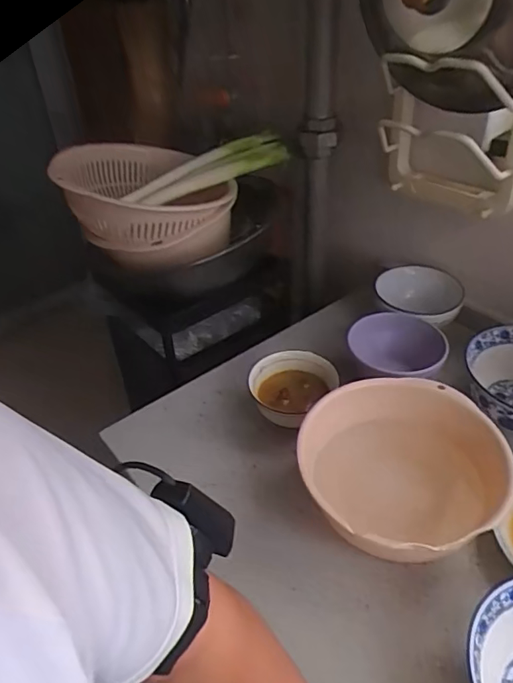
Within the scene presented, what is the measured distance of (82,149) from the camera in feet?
2.791

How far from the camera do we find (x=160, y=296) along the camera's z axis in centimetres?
77.0

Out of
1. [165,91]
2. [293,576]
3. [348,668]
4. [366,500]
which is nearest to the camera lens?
[348,668]

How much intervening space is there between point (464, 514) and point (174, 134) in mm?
1071

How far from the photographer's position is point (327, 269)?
0.965 meters

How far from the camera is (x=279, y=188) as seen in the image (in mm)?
889

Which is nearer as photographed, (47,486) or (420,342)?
(47,486)

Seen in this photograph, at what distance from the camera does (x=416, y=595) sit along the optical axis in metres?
0.536

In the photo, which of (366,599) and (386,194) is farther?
(386,194)

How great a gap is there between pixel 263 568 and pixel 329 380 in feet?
0.874

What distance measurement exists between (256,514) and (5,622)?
1.505 ft

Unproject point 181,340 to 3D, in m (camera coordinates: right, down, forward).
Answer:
(-0.120, -0.002, 0.819)

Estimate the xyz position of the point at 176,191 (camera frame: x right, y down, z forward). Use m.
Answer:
(-0.132, -0.247, 0.845)

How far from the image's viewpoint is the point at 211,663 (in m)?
0.321

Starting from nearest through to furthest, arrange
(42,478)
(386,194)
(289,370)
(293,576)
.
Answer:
(42,478)
(293,576)
(289,370)
(386,194)

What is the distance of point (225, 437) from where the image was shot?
71.1 cm

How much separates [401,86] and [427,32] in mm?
73

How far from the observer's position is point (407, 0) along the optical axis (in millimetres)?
537

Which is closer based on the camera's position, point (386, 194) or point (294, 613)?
point (294, 613)

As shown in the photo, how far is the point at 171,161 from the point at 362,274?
1.297ft

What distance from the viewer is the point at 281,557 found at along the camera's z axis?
56.8cm

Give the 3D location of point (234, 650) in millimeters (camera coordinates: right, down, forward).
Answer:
(-14, 200, 331)

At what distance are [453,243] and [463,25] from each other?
12.07 inches
